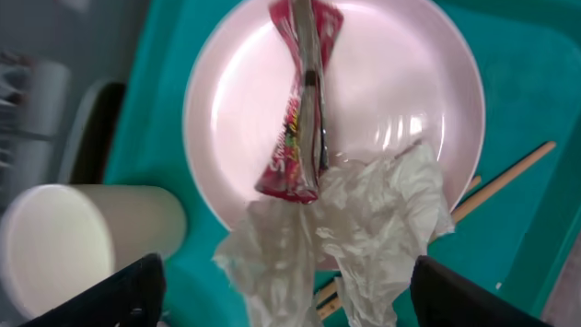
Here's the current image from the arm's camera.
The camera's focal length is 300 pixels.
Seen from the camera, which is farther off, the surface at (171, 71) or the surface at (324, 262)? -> surface at (171, 71)
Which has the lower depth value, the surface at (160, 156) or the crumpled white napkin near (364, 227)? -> crumpled white napkin near (364, 227)
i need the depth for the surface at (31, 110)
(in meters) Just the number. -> 0.185
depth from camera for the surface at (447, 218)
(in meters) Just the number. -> 0.170
